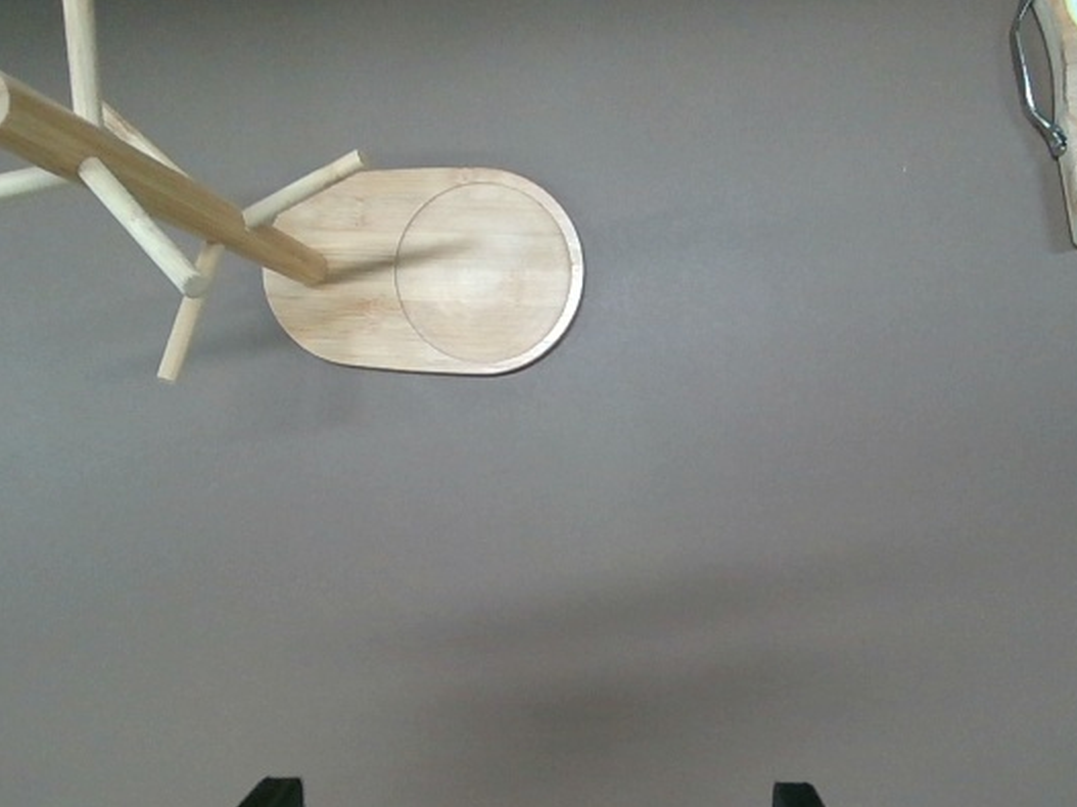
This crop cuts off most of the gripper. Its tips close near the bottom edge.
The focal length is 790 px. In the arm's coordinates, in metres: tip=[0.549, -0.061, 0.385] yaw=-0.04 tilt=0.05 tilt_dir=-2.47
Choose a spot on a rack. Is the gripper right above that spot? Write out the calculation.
Rack: at (422, 268)
Going straight down, the gripper lands at: (599, 518)
Gap right in the image ≈ -0.117 m
Gap up in the image ≈ 0.170 m
Image right, in the arm's axes = (cos(yaw), sin(yaw)) = (cos(-0.04), sin(-0.04)) = (0.999, -0.040)
Image up, in the arm's axes = (-sin(yaw), cos(yaw)) = (0.040, 0.999)
Move = gap right × image right + gap up × image up = -0.117 × (0.999, -0.040) + 0.170 × (0.040, 0.999) = (-0.110, 0.175) m
Target = tip + move = (0.549, -0.061) + (-0.110, 0.175) = (0.439, 0.114) m
Length of the move = √((-0.110)² + 0.175²) = 0.207 m
Lined up (within 0.02 m)? 0.207 ≥ 0.02, so no
